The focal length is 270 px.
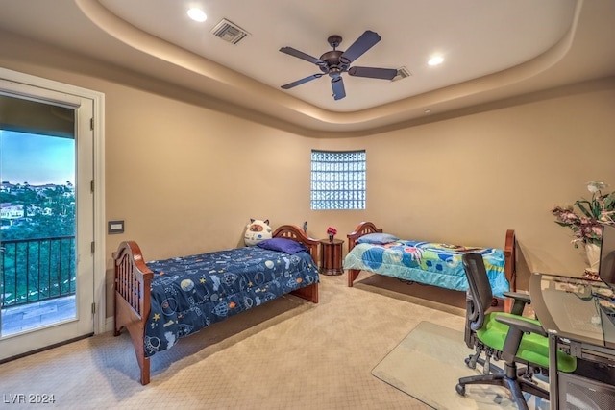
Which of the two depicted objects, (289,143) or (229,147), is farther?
(289,143)

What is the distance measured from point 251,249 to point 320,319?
128 centimetres

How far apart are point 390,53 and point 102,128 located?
3070mm

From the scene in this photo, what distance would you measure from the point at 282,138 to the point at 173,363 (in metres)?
3.50

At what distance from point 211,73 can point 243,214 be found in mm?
1899

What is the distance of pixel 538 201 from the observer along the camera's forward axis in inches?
136

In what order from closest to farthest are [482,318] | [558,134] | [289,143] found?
[482,318], [558,134], [289,143]

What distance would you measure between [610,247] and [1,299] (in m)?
4.65

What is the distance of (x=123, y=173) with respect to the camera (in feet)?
9.21

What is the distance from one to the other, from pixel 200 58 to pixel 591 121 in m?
4.57

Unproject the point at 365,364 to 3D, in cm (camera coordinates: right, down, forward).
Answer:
(48, 131, 220)

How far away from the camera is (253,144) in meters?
4.12

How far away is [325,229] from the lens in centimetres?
523

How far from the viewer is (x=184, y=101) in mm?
3314

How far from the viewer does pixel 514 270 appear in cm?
334

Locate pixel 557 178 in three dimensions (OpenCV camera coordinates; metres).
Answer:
(3.12, -0.34, 3.33)

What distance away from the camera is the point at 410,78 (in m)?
3.45

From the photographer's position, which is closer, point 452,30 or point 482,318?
point 482,318

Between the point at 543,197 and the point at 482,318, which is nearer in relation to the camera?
the point at 482,318

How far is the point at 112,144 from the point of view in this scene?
108 inches

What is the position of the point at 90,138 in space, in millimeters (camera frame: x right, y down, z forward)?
(-2095, -641, 2584)

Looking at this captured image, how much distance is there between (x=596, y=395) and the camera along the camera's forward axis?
49.7 inches

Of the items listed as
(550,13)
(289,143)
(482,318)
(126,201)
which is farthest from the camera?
(289,143)
